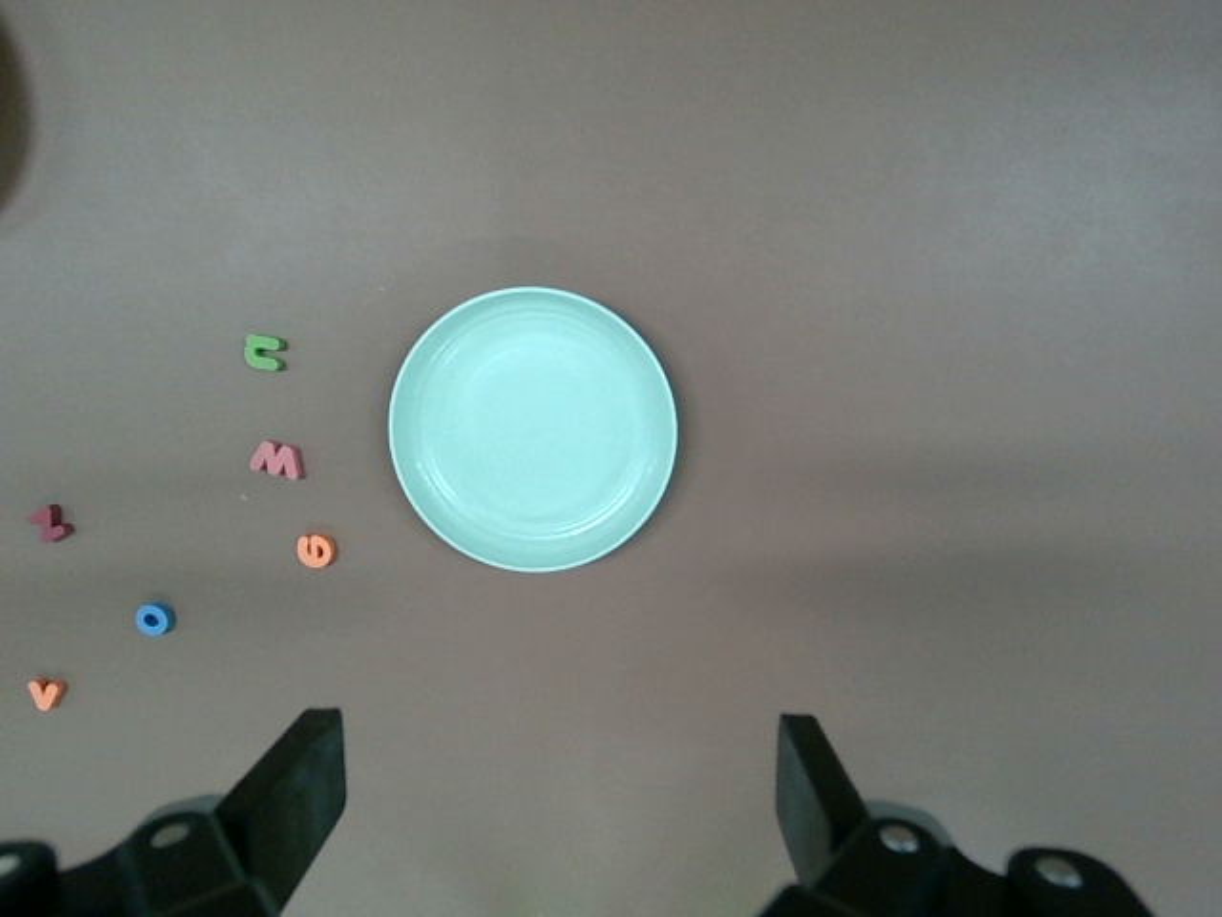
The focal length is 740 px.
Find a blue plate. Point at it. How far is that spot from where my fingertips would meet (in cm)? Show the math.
Where the fingertips would meet: pixel (567, 730), depth ≈ 16.4 cm
Blue plate: pixel (531, 405), depth ≈ 52.2 cm
Ahead = object depth - fingertip depth = 52.2 - 16.4 = 35.8 cm
Right of the fingertips ≈ -4.8 cm
Down from the fingertips ≈ -9.9 cm
Straight-line distance = √(ahead² + right² + down²) = √(35.8² + (-4.8)² + (-9.9)²) = 37.5 cm
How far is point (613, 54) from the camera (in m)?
0.48
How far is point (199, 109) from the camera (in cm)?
49.3
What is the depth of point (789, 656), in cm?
56.3
